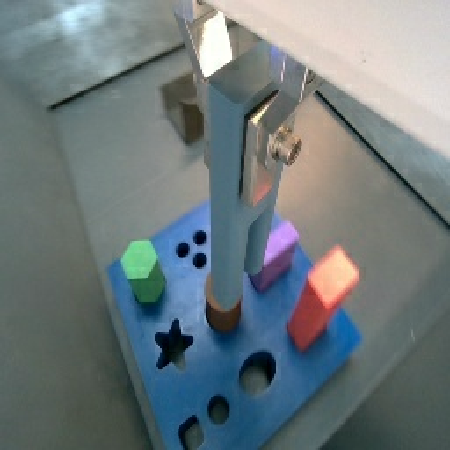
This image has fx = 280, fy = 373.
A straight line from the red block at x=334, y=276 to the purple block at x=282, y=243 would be 3 inches long.
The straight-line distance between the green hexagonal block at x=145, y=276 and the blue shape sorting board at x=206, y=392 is 4 inches.
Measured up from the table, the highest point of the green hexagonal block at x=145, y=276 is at 4 inches.
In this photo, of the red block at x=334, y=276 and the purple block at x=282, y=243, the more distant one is the purple block.
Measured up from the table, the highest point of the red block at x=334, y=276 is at 6 inches.
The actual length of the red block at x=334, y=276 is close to 4 inches.
